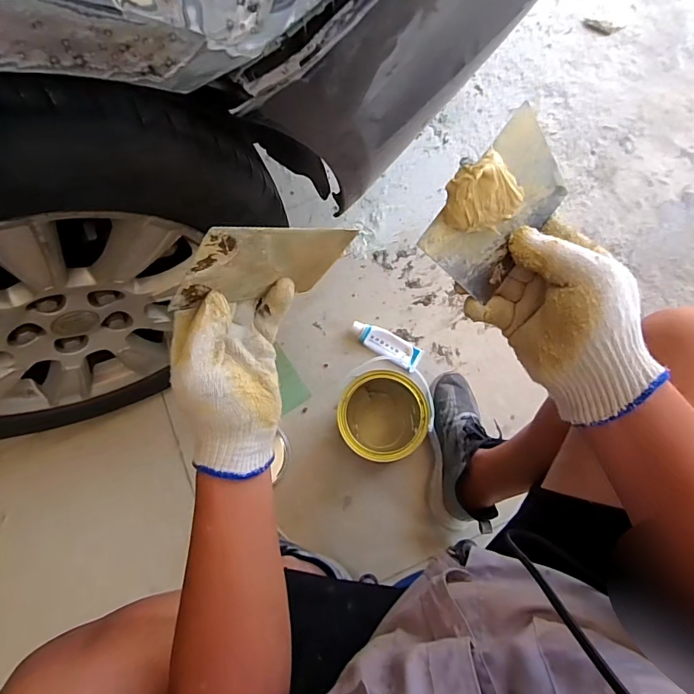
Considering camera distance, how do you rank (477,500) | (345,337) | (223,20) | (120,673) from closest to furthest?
(223,20)
(120,673)
(477,500)
(345,337)

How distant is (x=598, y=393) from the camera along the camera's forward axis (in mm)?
310

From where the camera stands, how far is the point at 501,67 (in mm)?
1132

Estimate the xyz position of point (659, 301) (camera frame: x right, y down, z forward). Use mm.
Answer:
(668, -97, 942)

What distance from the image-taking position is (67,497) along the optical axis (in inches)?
35.78

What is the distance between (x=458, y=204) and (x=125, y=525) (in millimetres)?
977

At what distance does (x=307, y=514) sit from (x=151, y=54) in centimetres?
74.7

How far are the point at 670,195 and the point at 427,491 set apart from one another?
2.883ft

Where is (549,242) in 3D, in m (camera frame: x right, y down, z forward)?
(0.144, -0.074, 0.313)

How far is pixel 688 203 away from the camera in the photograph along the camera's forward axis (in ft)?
3.317

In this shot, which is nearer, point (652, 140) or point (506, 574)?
point (506, 574)

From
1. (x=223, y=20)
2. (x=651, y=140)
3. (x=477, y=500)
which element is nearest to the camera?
(x=223, y=20)

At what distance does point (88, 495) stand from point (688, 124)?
1620mm

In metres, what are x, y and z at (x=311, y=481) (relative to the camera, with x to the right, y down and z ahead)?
(-0.069, 0.263, 0.860)

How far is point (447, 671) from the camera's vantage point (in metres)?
0.287

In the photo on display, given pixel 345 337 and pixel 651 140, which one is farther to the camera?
pixel 651 140

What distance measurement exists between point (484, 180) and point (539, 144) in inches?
3.37

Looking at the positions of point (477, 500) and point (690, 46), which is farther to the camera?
point (690, 46)

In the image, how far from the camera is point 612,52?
1137 mm

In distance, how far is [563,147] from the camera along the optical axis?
1035 mm

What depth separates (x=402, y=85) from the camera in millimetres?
497

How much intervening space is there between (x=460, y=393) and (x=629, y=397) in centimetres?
52.5

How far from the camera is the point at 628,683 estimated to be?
0.239 meters
